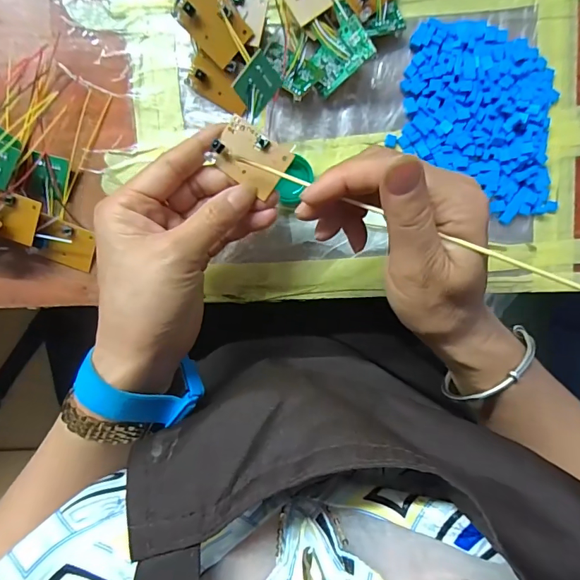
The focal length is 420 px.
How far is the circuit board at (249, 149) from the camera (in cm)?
23.9
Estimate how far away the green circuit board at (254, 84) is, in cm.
25.0
